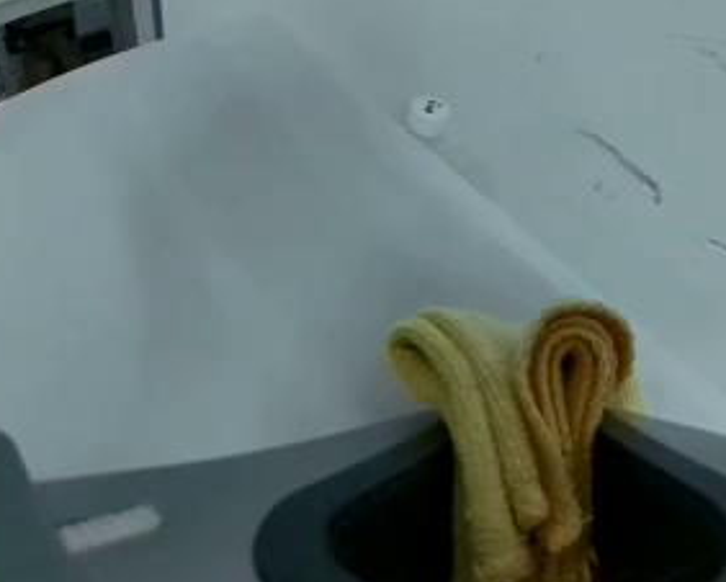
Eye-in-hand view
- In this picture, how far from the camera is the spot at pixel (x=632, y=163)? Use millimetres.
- 220 mm
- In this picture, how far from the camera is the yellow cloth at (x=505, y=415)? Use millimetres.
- 93 mm
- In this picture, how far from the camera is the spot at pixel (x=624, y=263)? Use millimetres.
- 271 mm
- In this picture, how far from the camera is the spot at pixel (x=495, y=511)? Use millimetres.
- 91 mm
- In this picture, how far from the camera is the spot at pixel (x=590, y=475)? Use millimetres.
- 87 mm
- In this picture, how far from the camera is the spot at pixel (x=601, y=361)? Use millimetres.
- 86 mm
